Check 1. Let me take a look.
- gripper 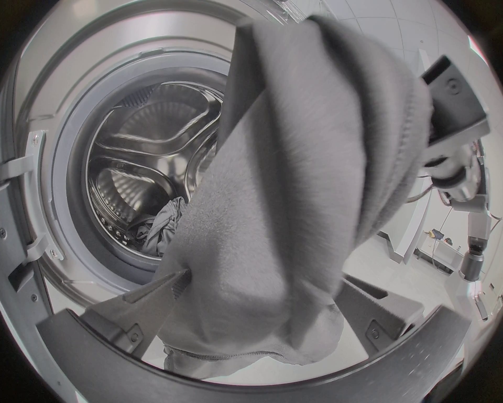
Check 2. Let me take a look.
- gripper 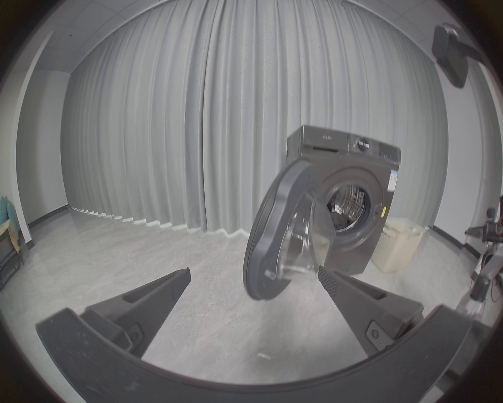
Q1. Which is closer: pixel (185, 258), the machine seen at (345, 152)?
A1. the machine seen at (345, 152)

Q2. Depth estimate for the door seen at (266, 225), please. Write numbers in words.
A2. twenty-six centimetres

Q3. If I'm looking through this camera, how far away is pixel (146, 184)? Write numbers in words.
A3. one hundred eighteen centimetres

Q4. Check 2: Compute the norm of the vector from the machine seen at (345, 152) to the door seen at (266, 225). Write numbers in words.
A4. fifty-three centimetres

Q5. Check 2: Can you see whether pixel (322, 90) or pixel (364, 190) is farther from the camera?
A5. pixel (322, 90)

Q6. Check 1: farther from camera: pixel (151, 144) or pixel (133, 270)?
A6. pixel (151, 144)

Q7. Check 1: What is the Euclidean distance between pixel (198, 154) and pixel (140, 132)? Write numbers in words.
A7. eighteen centimetres

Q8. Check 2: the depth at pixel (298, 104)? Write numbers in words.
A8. eighty-nine centimetres

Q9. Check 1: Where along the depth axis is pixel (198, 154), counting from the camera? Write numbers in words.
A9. thirty-nine centimetres

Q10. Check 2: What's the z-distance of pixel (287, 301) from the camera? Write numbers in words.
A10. sixty-two centimetres

